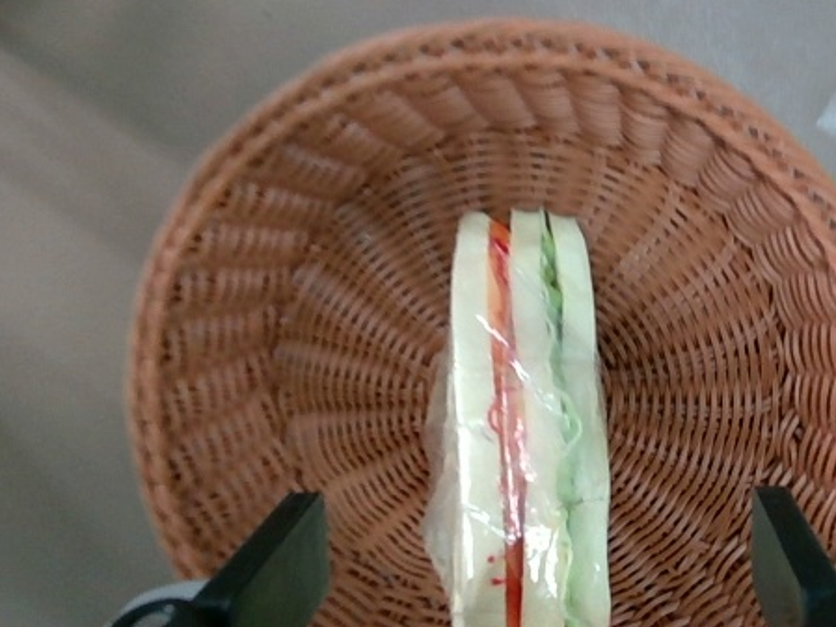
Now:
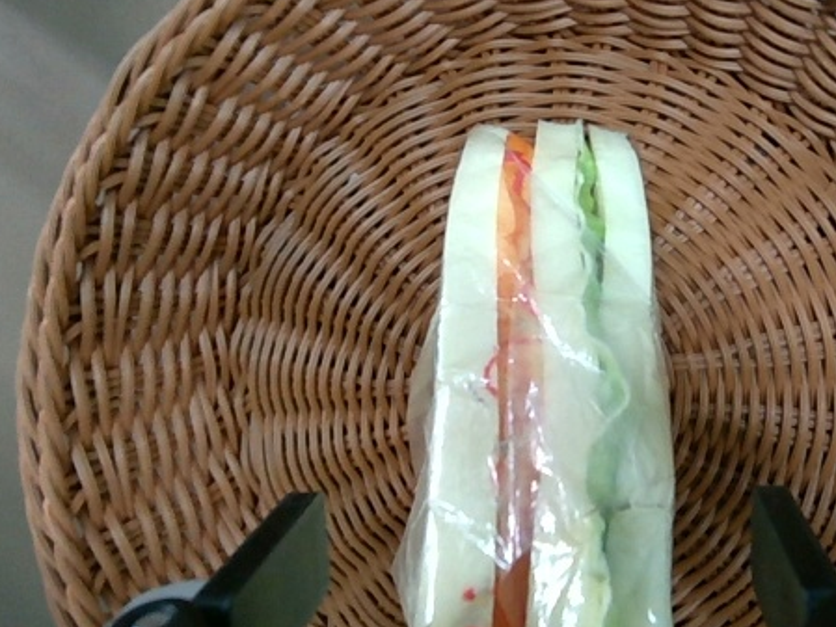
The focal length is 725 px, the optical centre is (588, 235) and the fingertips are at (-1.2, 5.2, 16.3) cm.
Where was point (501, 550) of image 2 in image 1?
[507, 533]
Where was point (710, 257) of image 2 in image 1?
[636, 303]
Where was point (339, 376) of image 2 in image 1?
[363, 386]
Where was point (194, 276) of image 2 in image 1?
[246, 314]
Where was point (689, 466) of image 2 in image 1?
[622, 445]
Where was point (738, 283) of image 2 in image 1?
[656, 321]
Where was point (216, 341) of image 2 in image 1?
[263, 359]
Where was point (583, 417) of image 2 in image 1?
[553, 445]
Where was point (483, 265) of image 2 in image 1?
[480, 335]
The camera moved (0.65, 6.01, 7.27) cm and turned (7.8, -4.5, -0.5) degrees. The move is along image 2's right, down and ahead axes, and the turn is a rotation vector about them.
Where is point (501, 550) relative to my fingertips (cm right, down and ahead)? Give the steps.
In image 1: (507, 533)
Lens distortion: small
With the camera's turn undone = (507, 533) rotated by (-7.8, 4.5, 0.5) degrees = (558, 653)
Parallax in y = 653 - 550 = 103 px
Pixels from centre = 653 - 235 = 418 px
Depth = (focal length * move down - pixels from centre * move ahead) / parallax = (725 * 6.01 - 418 * 7.27) / 103 = (4357.25 - 3038.86) / 103 = 1318.39 / 103 = 12.8 cm
Right of the camera = (x - centre x) * depth / focal length = (501 - 588) * 12.8 / 725 = -1.5 cm
Down from the camera = (y - centre y) * depth / focal length = (550 - 235) * 12.8 / 725 = 5.6 cm
Offset = (right, down, depth) - fingertips = (-1.5, 5.6, 12.8) - (-1.2, 5.2, 16.3) = (-0.3, 0.4, -3.5) cm
Between the fingers? maybe
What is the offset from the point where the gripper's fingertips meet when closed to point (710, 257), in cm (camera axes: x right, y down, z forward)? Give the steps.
In image 1: (636, 303)
Lens distortion: small
With the camera's turn undone = (636, 303) rotated by (-7.8, 4.5, 0.5) degrees = (694, 406)
Parallax in y = 406 - 257 = 149 px
Pixels from centre = 406 - 235 = 171 px
Depth = (focal length * move down - pixels from centre * move ahead) / parallax = (725 * 6.01 - 171 * 7.27) / 149 = (4357.25 - 1243.17) / 149 = 3114.08 / 149 = 20.9 cm
Right of the camera = (x - centre x) * depth / focal length = (710 - 588) * 20.9 / 725 = 3.5 cm
Down from the camera = (y - centre y) * depth / focal length = (257 - 235) * 20.9 / 725 = 0.6 cm
Offset = (right, down, depth) - fingertips = (3.5, 0.6, 20.9) - (-1.2, 5.2, 16.3) = (4.7, -4.6, 4.6) cm
Between the fingers? no
